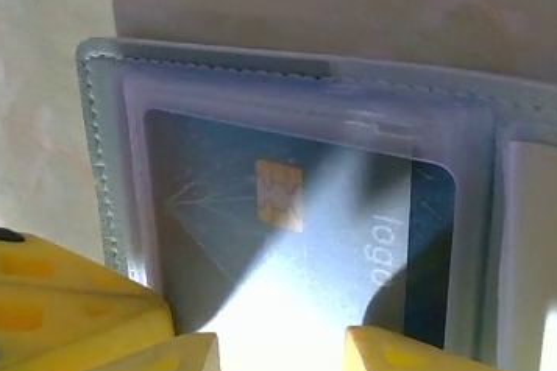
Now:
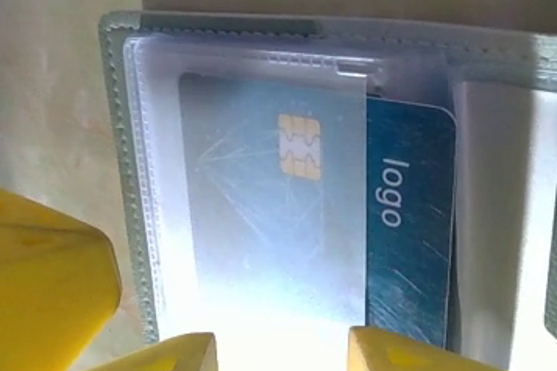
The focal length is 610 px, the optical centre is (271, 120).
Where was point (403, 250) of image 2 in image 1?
moved
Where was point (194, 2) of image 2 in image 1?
[180, 23]
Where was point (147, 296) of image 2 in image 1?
hidden
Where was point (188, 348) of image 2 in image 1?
on the gripper
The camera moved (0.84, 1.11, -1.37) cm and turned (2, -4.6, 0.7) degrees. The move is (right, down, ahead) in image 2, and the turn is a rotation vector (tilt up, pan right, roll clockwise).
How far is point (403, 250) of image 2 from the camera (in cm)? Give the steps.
Match in image 1: it moved, so can't triangulate
Estimated depth ≈ 9.8 cm
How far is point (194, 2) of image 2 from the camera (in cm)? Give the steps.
Match in image 1: (180, 23)
Lens distortion: small
With the camera's turn undone = (180, 23) rotated by (-2, 4.6, -0.7) degrees = (229, 46)
Parallax in y = 46 - 2 = 44 px
Pixels from centre = 46 - 120 = -74 px
Depth = (focal length × move down - pixels from centre × move ahead) / parallax = (610 × 1.11 - (-74) × (-1.37)) / 44 = (677.1 - 101.38) / 44 = 575.72 / 44 = 13.1 cm
